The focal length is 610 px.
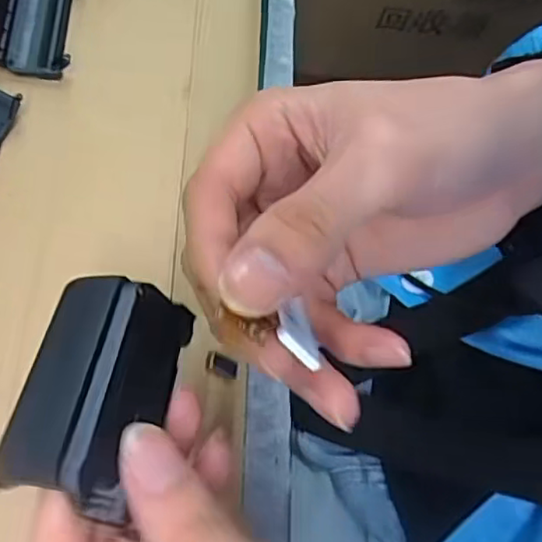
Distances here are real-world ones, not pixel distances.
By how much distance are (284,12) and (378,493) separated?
0.285m

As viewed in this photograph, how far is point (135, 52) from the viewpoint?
310mm

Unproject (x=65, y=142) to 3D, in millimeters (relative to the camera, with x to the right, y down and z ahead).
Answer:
(-101, -63, 285)

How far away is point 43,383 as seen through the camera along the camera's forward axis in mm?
182

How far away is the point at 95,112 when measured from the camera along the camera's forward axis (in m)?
0.295

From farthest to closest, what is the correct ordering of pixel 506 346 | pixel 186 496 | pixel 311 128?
pixel 506 346
pixel 311 128
pixel 186 496

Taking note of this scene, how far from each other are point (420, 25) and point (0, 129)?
341 millimetres

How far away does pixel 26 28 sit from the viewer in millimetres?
292

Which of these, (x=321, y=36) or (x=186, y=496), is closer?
(x=186, y=496)

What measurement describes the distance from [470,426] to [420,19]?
11.40 inches

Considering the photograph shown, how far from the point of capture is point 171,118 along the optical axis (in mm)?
303

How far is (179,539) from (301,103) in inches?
5.22

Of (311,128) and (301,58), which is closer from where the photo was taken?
(311,128)

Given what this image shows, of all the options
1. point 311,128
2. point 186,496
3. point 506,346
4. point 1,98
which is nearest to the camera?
point 186,496

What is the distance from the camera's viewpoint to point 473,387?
39.1cm

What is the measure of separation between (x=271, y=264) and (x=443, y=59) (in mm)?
406

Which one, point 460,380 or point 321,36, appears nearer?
point 460,380

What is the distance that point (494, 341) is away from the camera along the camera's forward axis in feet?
1.296

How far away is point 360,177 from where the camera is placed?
171 mm

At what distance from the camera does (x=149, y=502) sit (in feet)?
0.556

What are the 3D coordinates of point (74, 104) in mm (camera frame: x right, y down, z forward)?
(-100, -85, 292)

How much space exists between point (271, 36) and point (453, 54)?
22.5cm

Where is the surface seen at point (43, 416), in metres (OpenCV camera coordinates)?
(-0.065, 0.041, 0.175)
